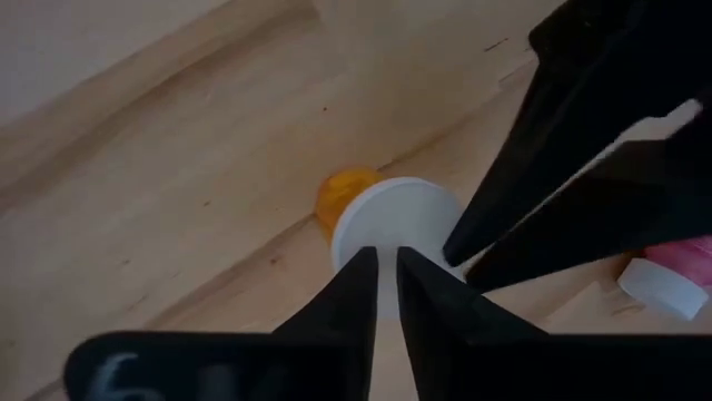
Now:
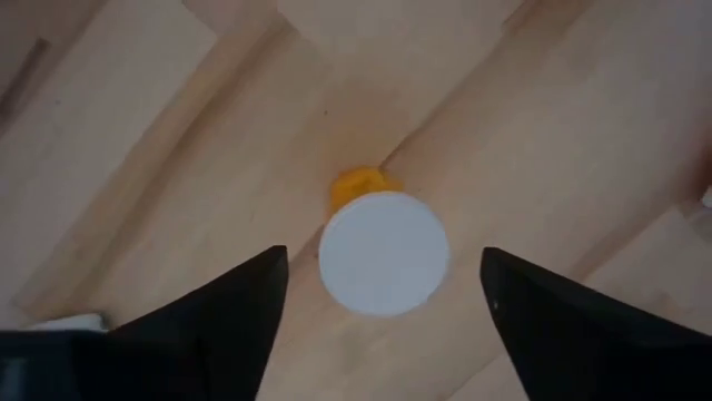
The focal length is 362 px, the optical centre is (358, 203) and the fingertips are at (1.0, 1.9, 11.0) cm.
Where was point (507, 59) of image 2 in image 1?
[501, 109]
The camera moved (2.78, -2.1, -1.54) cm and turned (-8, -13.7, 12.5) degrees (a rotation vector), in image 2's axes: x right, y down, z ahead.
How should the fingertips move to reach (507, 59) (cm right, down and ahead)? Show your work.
In image 1: (501, 109)
Lens distortion: small
With the camera's turn undone = (501, 109) rotated by (8, 13.7, -12.5) degrees = (590, -10)
Parallax in x = 590 - 507 = 83 px
Pixels from centre = 590 - 358 = 232 px
Depth = (focal length × move right - pixels from centre × move ahead) / parallax = (362 × 2.78 - 232 × (-1.54)) / 83 = (1006.36 - (-357.28)) / 83 = 1363.64 / 83 = 16.4 cm
Right of the camera = (x - centre x) × depth / focal length = (507 - 358) × 16.4 / 362 = 6.8 cm
Down from the camera = (y - centre y) × depth / focal length = (59 - 203) × 16.4 / 362 = -6.5 cm
Offset = (right, down, depth) - fingertips = (6.8, -6.5, 16.4) - (1.0, 1.9, 11.0) = (5.8, -8.4, 5.4) cm
Between the fingers? no
